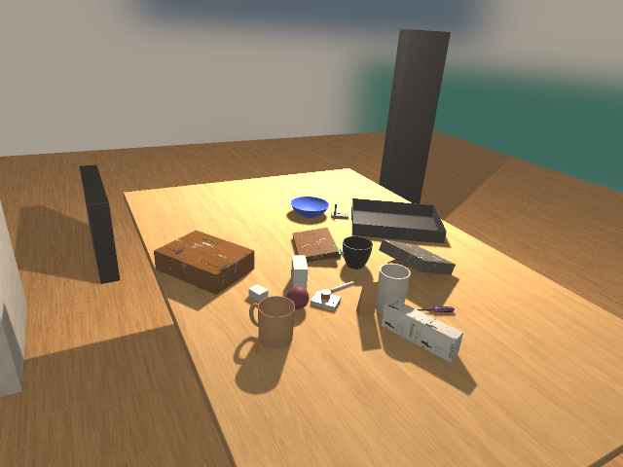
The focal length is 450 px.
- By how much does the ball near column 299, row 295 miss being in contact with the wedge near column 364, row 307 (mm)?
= 121
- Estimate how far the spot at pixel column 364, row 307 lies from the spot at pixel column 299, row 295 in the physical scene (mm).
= 163
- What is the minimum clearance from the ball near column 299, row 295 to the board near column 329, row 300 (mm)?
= 12
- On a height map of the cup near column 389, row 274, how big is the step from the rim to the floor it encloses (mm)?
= 110
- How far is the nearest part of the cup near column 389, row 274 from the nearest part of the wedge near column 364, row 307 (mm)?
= 9
